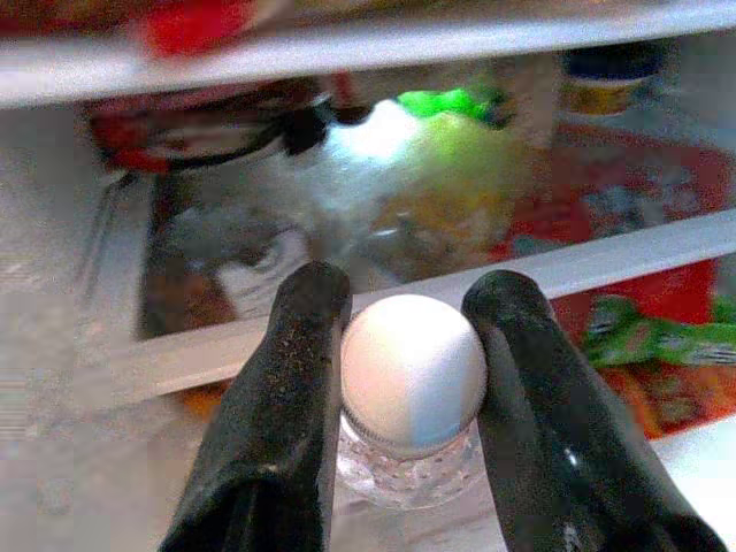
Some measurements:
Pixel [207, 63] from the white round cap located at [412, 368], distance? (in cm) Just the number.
10.2

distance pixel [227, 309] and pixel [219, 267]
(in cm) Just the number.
3.4

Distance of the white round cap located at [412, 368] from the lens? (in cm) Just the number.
8.3

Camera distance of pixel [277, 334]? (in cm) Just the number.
7.6

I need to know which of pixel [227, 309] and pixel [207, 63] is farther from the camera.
pixel [227, 309]

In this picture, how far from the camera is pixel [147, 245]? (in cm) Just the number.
31.1

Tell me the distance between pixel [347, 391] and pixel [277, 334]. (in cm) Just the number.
1.7

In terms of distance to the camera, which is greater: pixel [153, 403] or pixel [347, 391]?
pixel [153, 403]

